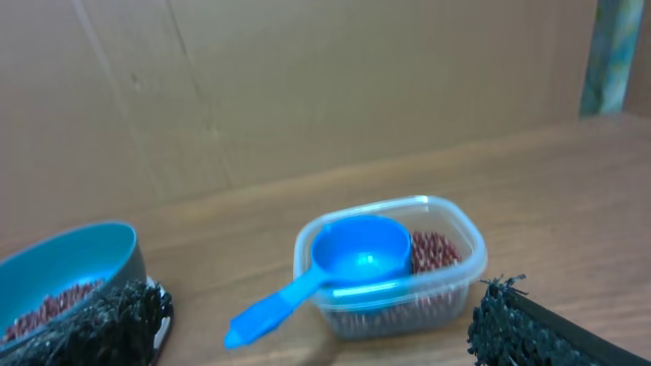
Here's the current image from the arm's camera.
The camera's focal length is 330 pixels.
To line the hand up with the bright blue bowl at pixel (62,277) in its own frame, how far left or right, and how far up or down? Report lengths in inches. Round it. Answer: Left by 11 inches, down by 7 inches.
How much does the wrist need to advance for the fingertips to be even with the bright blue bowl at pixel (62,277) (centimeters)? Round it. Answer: ~21 centimeters.
